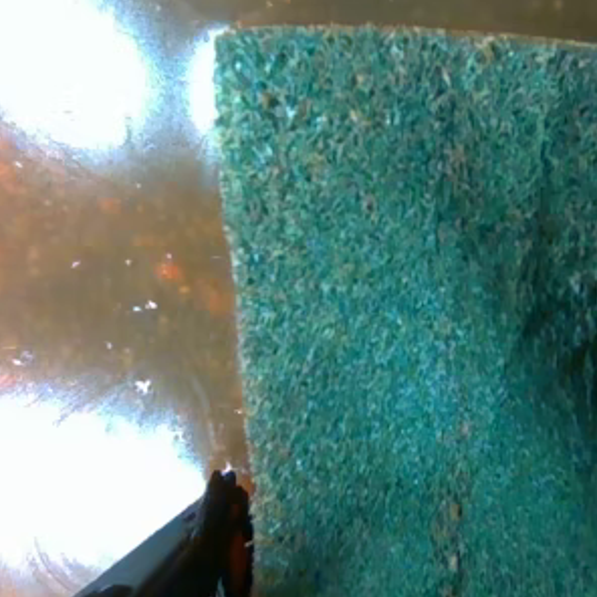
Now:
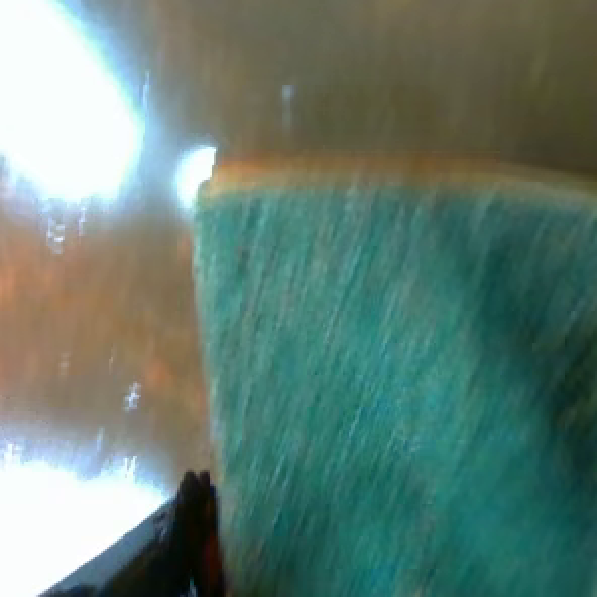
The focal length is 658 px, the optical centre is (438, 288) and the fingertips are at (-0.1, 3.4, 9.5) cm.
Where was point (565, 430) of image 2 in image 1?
out of view
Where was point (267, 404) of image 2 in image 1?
[294, 284]
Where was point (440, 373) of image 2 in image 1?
[489, 257]
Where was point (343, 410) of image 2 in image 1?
[381, 294]
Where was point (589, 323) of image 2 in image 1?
out of view
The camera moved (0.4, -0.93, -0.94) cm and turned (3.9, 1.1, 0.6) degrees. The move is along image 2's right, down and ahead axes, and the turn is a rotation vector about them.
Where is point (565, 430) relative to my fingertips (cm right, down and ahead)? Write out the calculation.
In image 1: out of view, so can't triangulate
Depth ≈ 7.8 cm
Right of the camera = (x − centre x) × depth / focal length = (565 − 438) × 7.8 / 658 = 1.5 cm
Down from the camera = (y − centre y) × depth / focal length = (430 − 288) × 7.8 / 658 = 1.7 cm
From the fingertips = (right, down, depth) − fingertips = (1.5, 1.7, 7.8) − (-0.1, 3.4, 9.5) = (1.6, -1.7, -1.7) cm
Between the fingers? no
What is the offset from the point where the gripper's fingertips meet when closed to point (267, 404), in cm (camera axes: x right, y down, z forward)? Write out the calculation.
In image 1: (294, 284)
Lens distortion: small
With the camera's turn undone = (294, 284) rotated by (-3.9, -1.1, -0.6) degrees = (281, 331)
Parallax in y = 331 − 404 = -73 px
Pixels from centre = 331 − 288 = 43 px
Depth = (focal length × move down − pixels from centre × move ahead) / parallax = (658 × (-0.93) − 43 × (-0.94)) / (-73) = (-611.94 − (-40.42)) / (-73) = -571.52 / (-73) = 7.8 cm
Right of the camera = (x − centre x) × depth / focal length = (267 − 438) × 7.8 / 658 = -2.0 cm
Down from the camera = (y − centre y) × depth / focal length = (404 − 288) × 7.8 / 658 = 1.4 cm
From the fingertips = (right, down, depth) − fingertips = (-2.0, 1.4, 7.8) − (-0.1, 3.4, 9.5) = (-1.9, -2.0, -1.7) cm
Between the fingers? no
